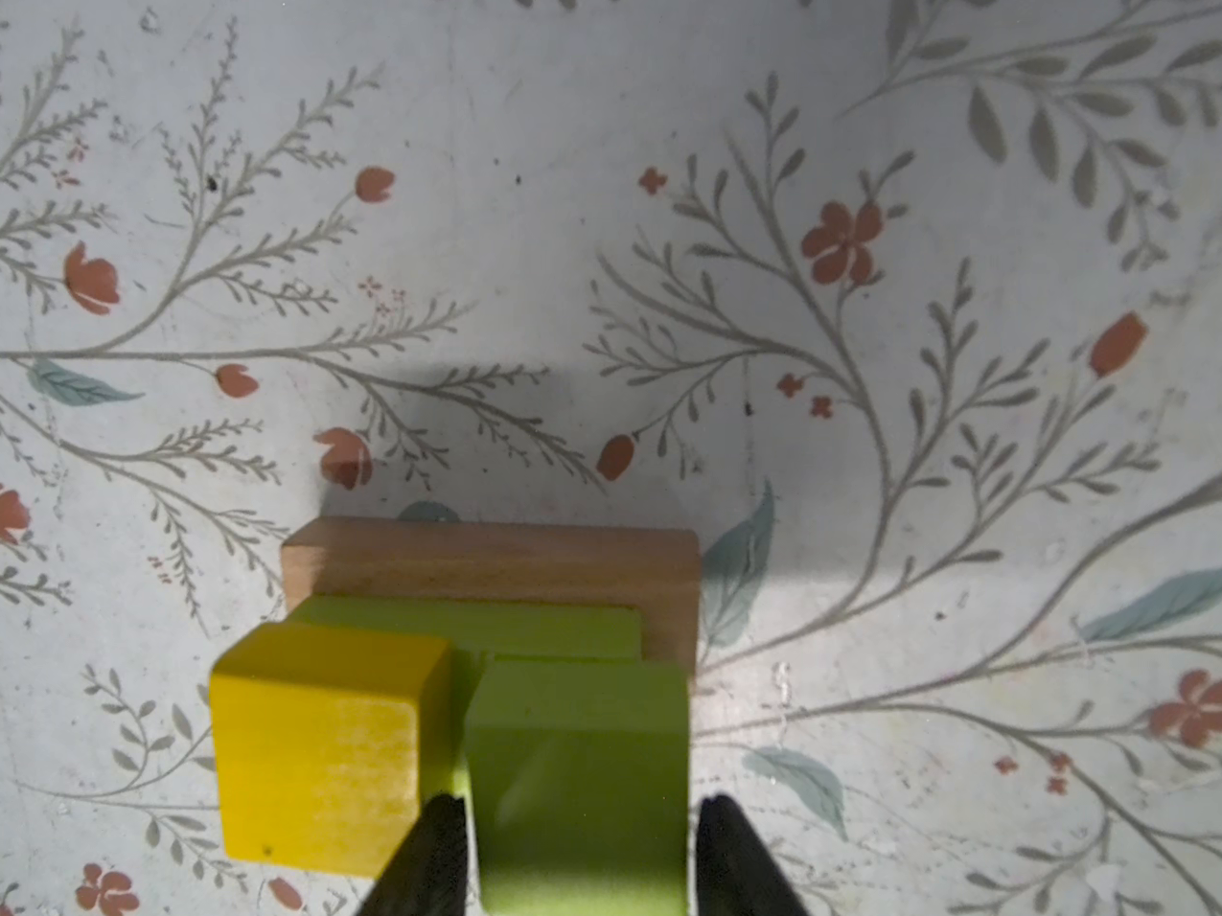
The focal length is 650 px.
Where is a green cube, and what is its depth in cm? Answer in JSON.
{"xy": [575, 734], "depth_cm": 8.3}
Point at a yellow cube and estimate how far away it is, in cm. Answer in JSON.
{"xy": [326, 702], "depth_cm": 8.6}
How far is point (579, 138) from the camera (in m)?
0.107
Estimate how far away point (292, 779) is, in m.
0.090
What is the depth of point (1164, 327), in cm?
10.5
